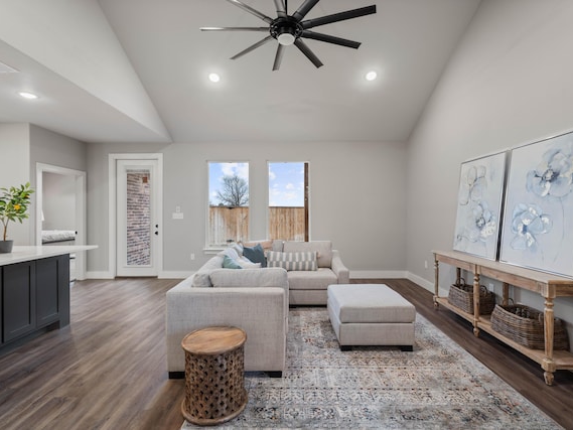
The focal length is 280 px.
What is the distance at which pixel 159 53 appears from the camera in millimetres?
3993

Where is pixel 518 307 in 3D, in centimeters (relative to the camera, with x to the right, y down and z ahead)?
(225, 90, 274)

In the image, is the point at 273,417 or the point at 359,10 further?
the point at 359,10

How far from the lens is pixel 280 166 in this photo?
5677 mm

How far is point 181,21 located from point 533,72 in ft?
13.0

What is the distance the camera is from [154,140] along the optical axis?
5.41 meters

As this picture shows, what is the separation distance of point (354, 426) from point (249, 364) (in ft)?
2.86

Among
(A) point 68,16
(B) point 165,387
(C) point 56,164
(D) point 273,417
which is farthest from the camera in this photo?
(C) point 56,164

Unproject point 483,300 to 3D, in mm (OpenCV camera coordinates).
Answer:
(2165, 939, 3089)

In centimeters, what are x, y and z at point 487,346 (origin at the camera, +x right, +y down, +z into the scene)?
(193, 127, 270)

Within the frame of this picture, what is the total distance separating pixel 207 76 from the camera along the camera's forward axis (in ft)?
14.1

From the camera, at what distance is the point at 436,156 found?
4.42m

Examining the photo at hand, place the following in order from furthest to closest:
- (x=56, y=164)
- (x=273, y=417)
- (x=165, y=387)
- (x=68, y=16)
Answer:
(x=56, y=164)
(x=68, y=16)
(x=165, y=387)
(x=273, y=417)

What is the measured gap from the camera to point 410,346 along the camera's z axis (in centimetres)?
262

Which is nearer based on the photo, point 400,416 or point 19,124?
point 400,416

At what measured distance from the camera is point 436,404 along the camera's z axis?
1883mm

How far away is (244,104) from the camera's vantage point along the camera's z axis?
4790mm

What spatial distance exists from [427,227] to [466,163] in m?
1.39

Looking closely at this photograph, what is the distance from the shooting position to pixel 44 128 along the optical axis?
4.54 meters

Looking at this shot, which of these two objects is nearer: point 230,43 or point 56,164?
point 230,43

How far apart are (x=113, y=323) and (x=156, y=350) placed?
3.44 feet

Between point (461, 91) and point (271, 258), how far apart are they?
139 inches

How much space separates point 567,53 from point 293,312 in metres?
3.70
